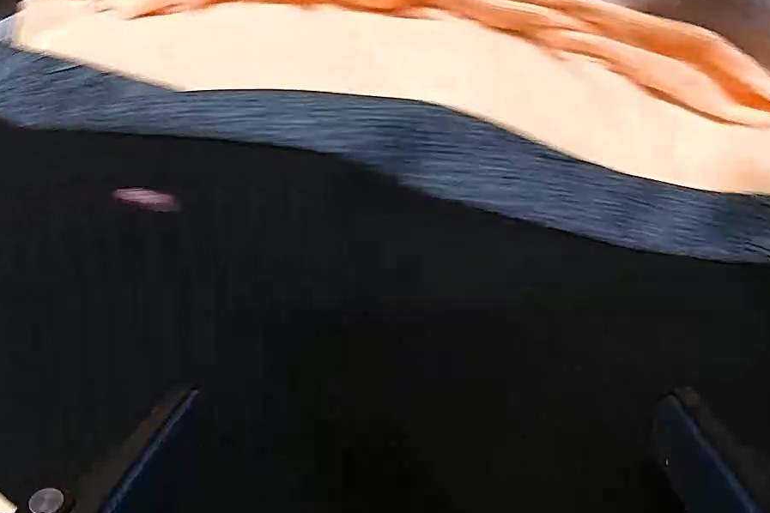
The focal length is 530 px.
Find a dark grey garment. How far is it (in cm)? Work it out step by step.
Location: (440, 152)
Opposite edges: (440, 198), (457, 113)
Span in pixels = √((457 - 440)² + (198 - 113)²) = 87 px
Real span ≈ 3.1 cm
Distance from the camera = focal length × real span / span in pixels = 530 × 3.1 / 87 = 18.9 cm
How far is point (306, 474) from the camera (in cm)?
15.1
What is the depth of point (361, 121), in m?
0.17
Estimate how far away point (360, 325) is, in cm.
17.2
